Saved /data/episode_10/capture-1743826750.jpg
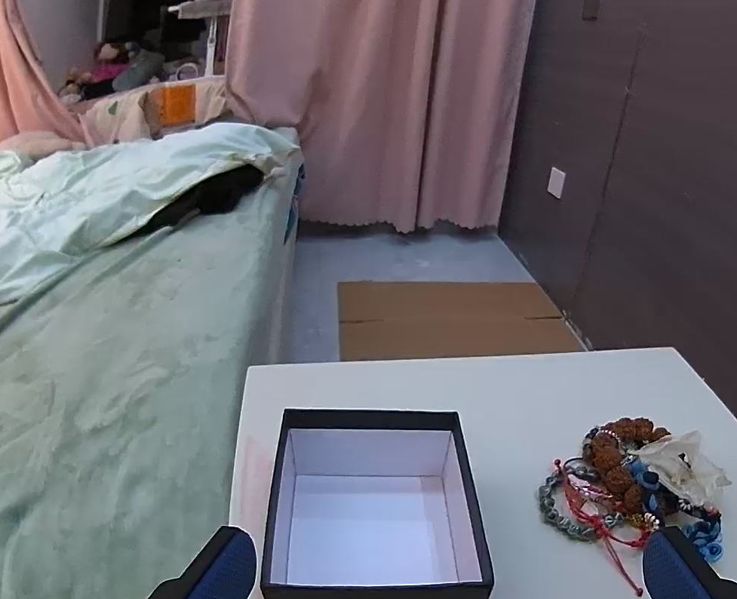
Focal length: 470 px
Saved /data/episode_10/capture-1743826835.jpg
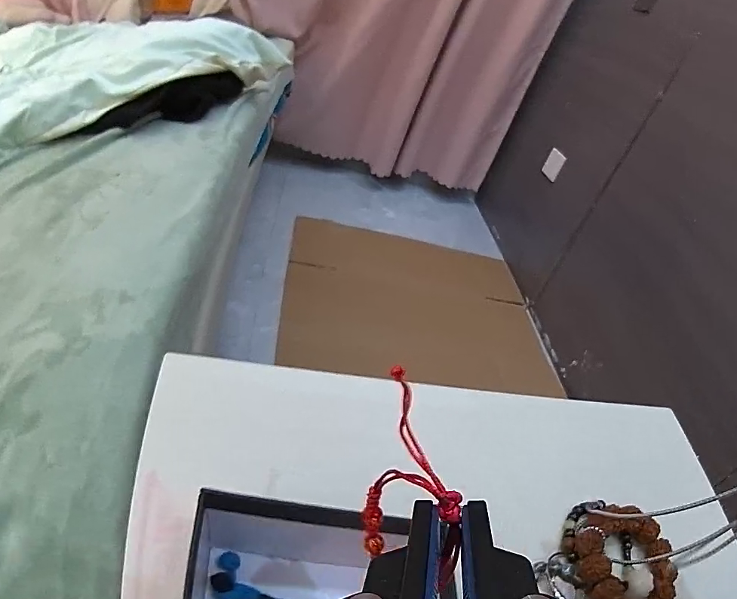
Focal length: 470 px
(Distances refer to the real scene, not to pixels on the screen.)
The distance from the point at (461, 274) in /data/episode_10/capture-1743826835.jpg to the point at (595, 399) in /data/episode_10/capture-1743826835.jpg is 544mm.
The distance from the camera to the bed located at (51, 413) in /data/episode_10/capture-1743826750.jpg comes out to 333mm.
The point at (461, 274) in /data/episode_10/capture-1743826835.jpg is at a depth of 1326mm.
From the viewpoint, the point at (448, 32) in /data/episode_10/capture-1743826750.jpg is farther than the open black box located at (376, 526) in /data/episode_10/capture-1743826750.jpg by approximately 1146mm.
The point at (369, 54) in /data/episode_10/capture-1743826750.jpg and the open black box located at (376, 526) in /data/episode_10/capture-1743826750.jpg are 1514mm apart.
